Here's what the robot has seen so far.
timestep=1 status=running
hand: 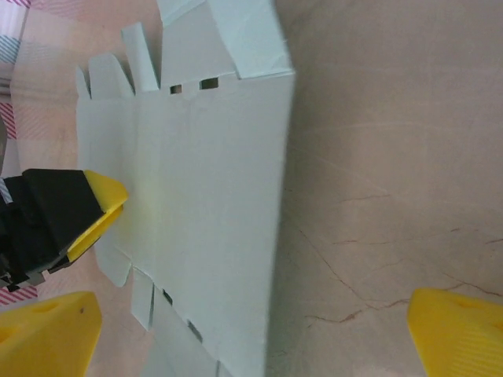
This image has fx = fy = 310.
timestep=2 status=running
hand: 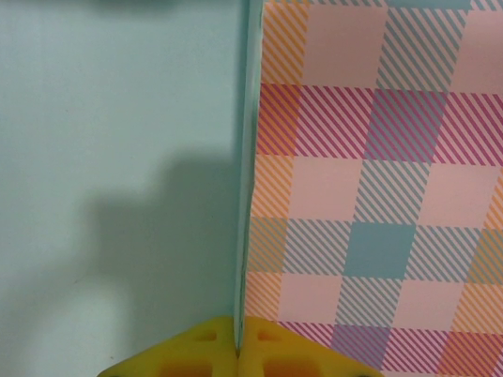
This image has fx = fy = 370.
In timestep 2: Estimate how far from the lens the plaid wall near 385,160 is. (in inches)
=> 18.9 inches.
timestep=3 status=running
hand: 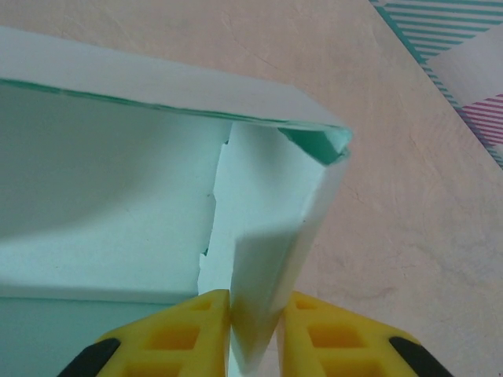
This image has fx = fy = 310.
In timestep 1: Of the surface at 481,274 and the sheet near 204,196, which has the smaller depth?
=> The surface at 481,274.
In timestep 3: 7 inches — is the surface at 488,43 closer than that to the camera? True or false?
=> False.
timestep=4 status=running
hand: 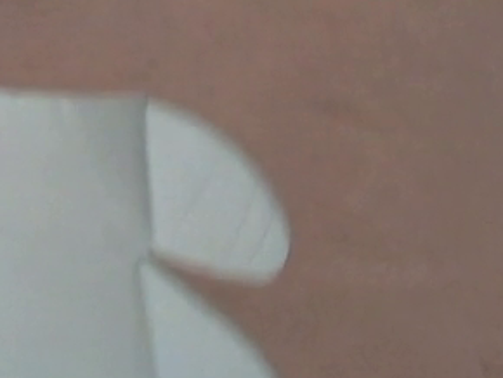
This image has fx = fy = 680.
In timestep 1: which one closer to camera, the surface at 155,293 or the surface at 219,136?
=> The surface at 219,136.
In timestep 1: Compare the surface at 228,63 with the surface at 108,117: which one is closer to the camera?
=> The surface at 228,63.
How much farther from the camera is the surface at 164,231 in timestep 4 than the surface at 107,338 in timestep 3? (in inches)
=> 3.1 inches.
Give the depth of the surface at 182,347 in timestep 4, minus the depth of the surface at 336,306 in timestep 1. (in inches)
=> 1.2 inches.
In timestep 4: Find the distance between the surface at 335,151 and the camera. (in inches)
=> 13.4 inches.
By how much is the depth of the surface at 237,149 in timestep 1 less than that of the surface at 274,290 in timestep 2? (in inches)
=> 15.5 inches.
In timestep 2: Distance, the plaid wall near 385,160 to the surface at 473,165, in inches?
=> 4.5 inches.
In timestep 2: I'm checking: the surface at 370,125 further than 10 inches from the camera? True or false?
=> True.
